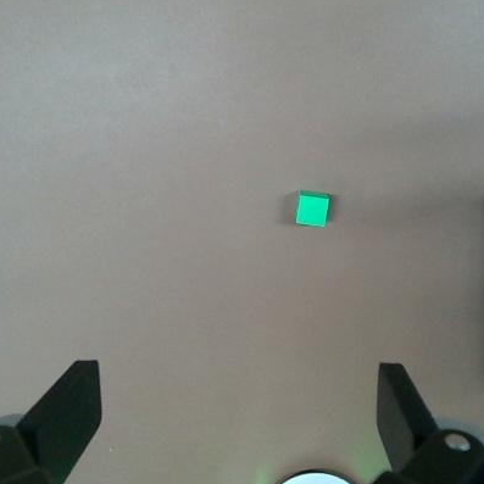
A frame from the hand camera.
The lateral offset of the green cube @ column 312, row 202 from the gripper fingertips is 2.4 inches to the right.
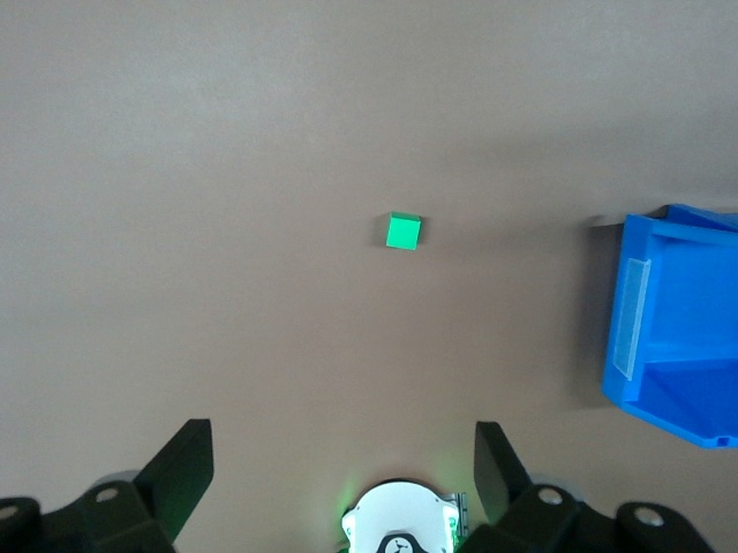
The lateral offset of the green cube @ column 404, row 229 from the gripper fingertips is 1.8 inches to the right.
